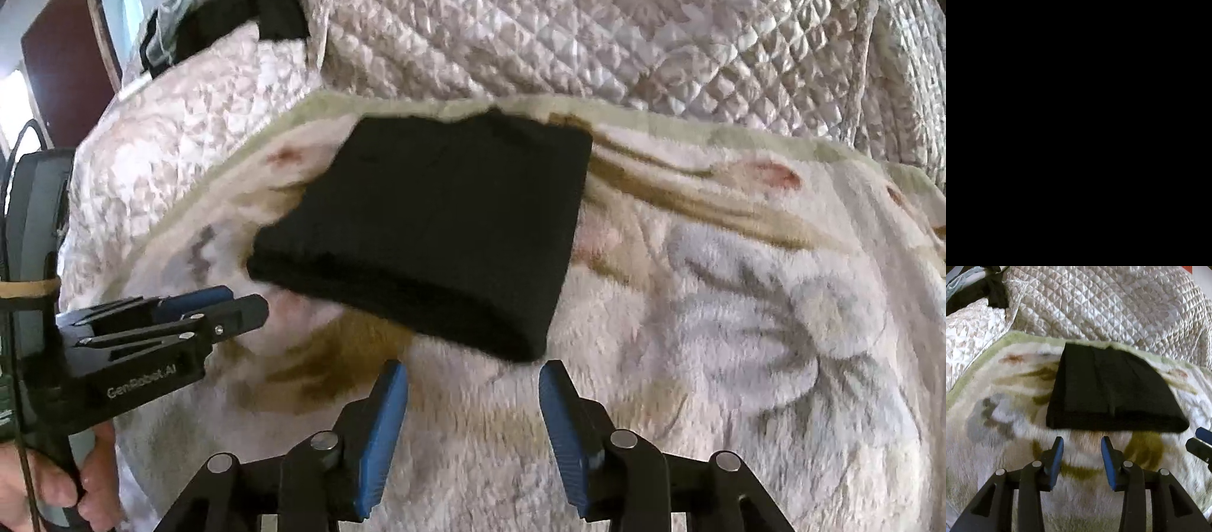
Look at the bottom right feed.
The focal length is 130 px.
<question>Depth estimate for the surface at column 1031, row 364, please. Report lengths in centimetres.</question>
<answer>24.2 centimetres</answer>
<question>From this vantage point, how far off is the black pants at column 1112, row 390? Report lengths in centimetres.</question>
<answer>16.2 centimetres</answer>
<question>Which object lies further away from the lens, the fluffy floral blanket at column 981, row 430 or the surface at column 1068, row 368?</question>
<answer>The surface at column 1068, row 368</answer>
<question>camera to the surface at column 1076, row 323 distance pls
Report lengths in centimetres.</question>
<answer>37.1 centimetres</answer>
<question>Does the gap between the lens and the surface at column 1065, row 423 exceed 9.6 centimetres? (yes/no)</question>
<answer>Yes</answer>
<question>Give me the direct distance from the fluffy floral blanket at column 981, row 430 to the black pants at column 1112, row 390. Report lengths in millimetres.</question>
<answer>181 millimetres</answer>
